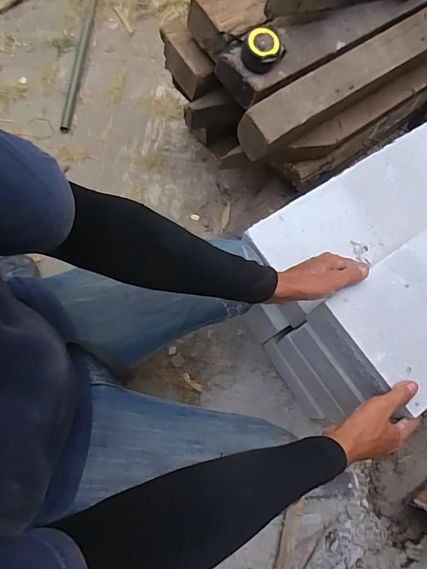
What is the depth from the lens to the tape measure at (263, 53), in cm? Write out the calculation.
Edge pixels: (262, 26), (262, 74)
Physical span across the line of sight: about 8.6 cm
Apparent span = 74 - 26 = 48 px
Focal length: about 390 px
Depth = focal length * physical span / apparent span = 390 * 8.6 / 48 = 69.9 cm
